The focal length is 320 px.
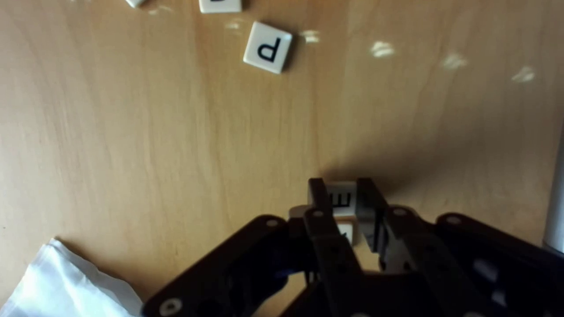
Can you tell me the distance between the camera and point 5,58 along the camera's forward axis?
15.3 centimetres

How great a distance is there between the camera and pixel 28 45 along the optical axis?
152 millimetres

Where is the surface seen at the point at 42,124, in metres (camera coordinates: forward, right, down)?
(0.162, -0.121, -0.019)

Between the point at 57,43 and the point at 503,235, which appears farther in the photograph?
the point at 57,43

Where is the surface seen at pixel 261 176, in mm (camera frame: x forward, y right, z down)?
(172, -12, 8)

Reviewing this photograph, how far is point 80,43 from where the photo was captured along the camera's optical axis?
5.98 inches

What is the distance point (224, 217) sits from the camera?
0.586 ft

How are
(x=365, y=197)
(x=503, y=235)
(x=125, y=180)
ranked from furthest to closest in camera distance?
(x=125, y=180) → (x=365, y=197) → (x=503, y=235)

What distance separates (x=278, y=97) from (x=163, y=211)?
88 mm

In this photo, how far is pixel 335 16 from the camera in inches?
5.93

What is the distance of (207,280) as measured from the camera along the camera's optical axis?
0.091 meters

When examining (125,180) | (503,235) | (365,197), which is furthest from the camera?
(125,180)

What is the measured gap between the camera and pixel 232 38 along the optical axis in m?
0.153

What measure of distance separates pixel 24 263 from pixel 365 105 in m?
0.209

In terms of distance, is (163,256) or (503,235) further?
(163,256)

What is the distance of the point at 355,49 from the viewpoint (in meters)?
0.155

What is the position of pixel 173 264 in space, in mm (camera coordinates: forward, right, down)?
(186, -64, 59)

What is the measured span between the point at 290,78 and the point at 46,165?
0.440ft

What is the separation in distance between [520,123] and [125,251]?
0.224 metres

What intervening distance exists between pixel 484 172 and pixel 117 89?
0.195 m

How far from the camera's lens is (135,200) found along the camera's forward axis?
175 millimetres
